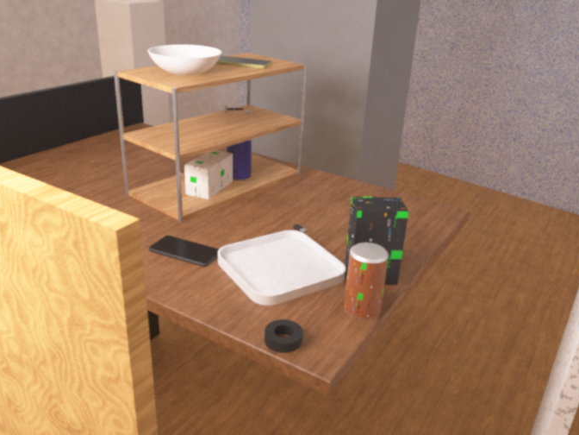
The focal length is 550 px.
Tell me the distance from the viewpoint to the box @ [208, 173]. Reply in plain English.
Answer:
1.33 m, roughly.
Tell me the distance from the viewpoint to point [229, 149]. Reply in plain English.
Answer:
1.44 m, roughly.
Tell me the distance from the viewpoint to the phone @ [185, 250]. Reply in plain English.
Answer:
1.13 m, roughly.
